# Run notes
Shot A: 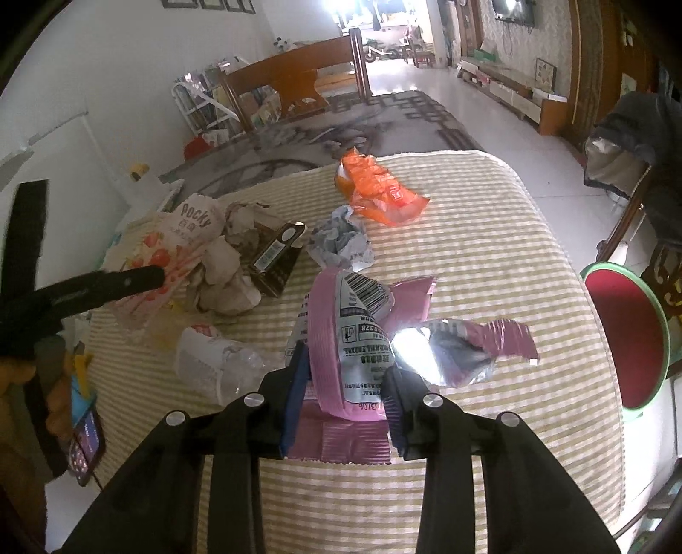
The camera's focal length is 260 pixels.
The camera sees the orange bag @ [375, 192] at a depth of 234 mm.
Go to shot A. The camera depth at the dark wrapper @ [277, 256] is 236 mm.
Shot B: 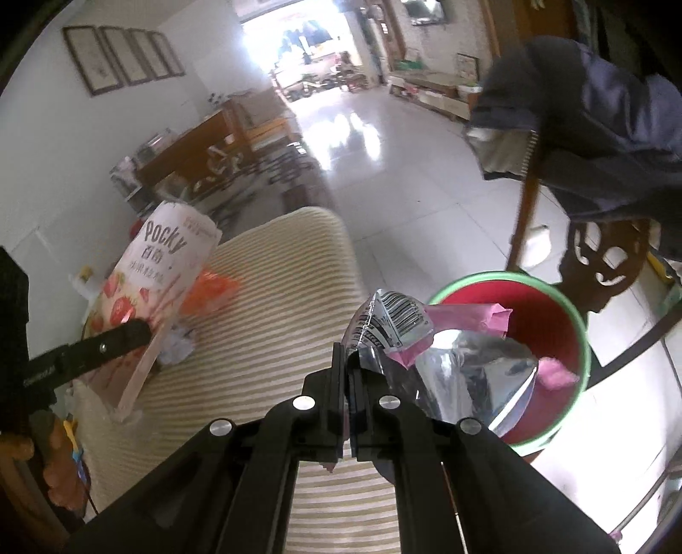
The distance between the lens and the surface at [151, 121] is 1217 mm.
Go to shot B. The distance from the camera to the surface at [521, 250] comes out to 457 mm.
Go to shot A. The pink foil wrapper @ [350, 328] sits 115 mm from the camera.
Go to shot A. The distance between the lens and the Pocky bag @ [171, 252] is 211 mm.
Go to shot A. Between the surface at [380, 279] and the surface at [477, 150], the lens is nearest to the surface at [380, 279].
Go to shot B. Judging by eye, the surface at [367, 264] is 1291 mm from the camera.
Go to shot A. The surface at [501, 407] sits 157 mm from the camera.
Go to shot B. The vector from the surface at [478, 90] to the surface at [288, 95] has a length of 3941 mm.
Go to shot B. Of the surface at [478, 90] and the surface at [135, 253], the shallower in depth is the surface at [135, 253].
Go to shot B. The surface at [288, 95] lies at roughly 4052 mm from the camera.
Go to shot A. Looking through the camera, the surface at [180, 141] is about 823 mm away.
